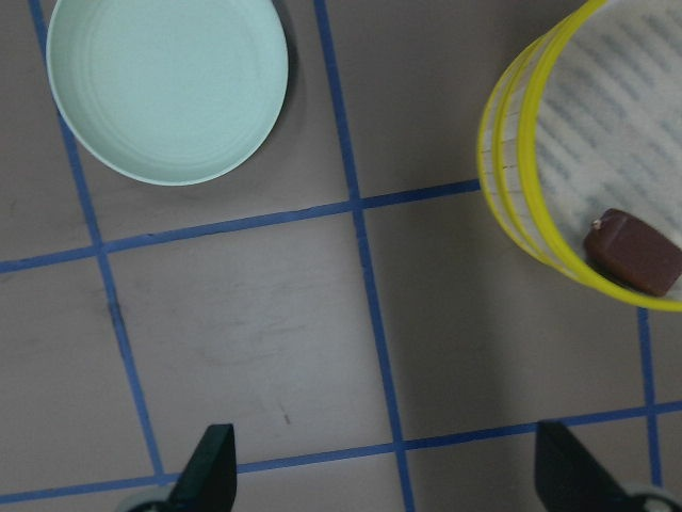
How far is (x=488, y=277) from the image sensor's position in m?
0.447

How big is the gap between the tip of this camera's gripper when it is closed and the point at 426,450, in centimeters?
34.7

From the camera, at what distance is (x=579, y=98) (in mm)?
339

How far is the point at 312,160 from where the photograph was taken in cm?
43.5

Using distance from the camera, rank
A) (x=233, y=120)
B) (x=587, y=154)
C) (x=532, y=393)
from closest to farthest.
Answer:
1. (x=587, y=154)
2. (x=233, y=120)
3. (x=532, y=393)

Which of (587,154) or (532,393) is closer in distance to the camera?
(587,154)

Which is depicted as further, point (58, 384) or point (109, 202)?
point (58, 384)

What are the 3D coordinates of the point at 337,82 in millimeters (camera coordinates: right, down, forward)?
(-7, -148, 424)

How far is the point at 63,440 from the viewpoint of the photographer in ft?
1.594

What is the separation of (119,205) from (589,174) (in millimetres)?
390

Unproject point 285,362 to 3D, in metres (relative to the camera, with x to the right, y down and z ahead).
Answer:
(-0.057, 0.101, 0.466)

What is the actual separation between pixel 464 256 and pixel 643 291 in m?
0.144

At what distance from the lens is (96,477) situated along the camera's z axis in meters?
0.491

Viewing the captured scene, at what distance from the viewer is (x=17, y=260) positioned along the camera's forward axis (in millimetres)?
458

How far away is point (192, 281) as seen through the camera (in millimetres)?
456

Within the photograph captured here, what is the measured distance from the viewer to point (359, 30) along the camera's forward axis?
417 mm

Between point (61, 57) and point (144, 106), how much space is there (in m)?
0.074

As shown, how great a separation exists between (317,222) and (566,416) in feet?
0.975

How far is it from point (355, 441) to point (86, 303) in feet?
0.940

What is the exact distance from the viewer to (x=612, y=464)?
1.543ft

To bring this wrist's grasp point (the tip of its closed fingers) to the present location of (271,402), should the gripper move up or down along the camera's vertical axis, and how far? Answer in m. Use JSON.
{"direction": "down", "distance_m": 0.083}

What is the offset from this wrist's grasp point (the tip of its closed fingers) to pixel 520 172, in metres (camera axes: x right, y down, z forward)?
(0.103, -0.113, 0.163)

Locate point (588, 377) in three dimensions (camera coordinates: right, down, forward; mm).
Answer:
(226, 113, 458)

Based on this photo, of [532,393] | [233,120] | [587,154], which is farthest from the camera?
[532,393]

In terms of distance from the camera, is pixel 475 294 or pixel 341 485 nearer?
pixel 475 294

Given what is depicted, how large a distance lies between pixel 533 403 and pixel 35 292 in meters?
0.480

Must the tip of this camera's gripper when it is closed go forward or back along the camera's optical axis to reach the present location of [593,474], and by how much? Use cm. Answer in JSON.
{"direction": "back", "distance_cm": 4.4}
